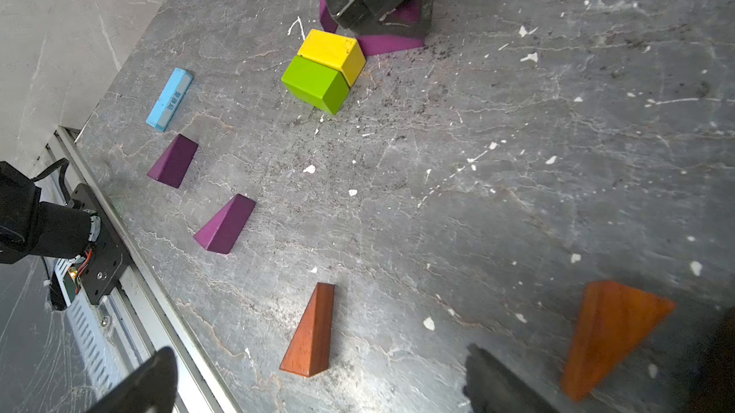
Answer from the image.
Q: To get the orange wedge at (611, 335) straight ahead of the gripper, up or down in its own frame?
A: down
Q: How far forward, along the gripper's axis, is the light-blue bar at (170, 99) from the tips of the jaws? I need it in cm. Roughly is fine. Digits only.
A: 35
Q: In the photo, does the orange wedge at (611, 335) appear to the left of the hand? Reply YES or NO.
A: NO
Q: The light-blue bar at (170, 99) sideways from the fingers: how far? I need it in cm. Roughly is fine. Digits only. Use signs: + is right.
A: -22
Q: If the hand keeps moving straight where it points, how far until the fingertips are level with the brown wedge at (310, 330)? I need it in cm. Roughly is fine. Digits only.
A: 8
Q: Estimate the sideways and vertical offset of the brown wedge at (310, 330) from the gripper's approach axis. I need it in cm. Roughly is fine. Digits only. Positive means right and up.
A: (-1, -9)
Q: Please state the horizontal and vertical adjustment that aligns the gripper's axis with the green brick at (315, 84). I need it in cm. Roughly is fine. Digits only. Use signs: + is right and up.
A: (-1, 5)
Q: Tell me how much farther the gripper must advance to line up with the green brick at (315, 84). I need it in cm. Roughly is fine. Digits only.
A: 22
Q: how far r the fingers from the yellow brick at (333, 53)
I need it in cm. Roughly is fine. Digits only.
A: 25
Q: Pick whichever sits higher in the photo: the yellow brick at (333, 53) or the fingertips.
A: the yellow brick at (333, 53)
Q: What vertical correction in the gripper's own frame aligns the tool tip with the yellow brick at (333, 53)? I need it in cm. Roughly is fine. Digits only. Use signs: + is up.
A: 8
